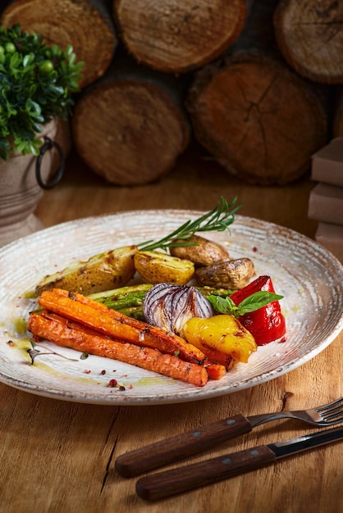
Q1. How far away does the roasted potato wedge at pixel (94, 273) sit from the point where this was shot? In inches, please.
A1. 36.7 in

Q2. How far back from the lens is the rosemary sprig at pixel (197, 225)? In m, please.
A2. 0.958 m

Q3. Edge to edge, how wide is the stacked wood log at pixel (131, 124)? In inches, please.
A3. 5.3 in

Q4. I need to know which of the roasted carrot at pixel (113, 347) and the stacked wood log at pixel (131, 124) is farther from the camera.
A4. the stacked wood log

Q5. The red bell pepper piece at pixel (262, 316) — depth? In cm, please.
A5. 86.1 cm

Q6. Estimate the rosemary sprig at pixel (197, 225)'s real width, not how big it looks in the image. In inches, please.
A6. 0.8 in

